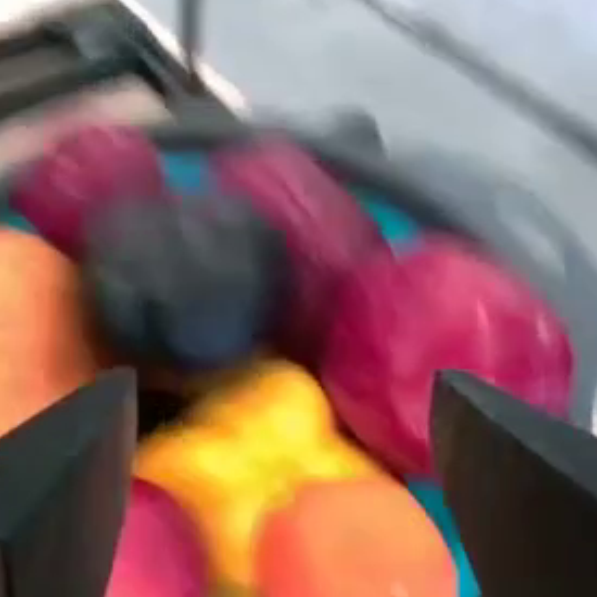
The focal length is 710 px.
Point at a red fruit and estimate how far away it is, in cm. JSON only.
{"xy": [437, 313], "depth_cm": 16.2}
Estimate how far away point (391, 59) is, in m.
1.92
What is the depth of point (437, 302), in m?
0.16
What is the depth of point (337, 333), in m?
0.17
